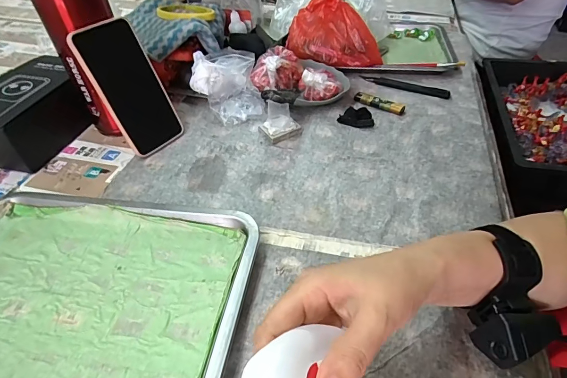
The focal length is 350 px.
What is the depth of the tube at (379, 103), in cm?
55.3
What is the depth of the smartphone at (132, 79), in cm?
45.0
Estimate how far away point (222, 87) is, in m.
0.509
